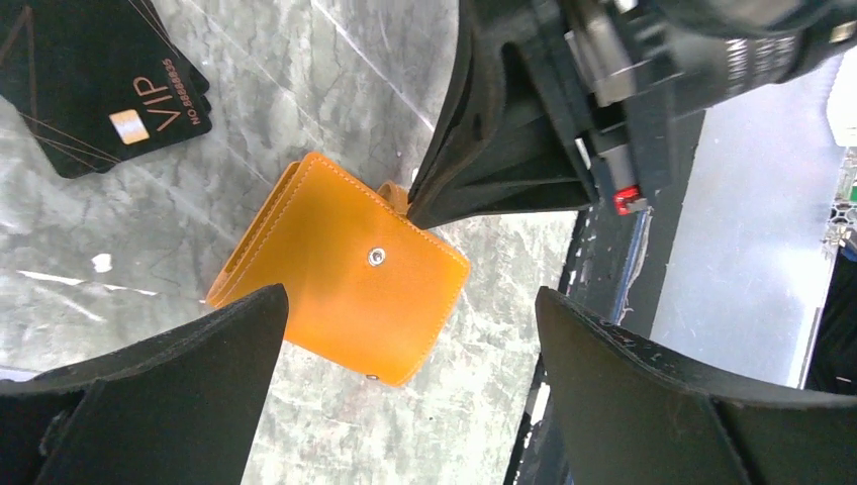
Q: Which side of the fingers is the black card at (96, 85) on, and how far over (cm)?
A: Left: 11.2cm
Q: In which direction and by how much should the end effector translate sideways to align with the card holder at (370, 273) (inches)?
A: Left: 0.8in
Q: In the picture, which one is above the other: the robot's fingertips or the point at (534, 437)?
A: The robot's fingertips
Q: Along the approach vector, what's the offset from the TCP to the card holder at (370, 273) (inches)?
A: 1.4in
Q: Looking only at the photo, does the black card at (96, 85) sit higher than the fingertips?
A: Yes
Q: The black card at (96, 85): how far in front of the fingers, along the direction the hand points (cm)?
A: 5.9cm
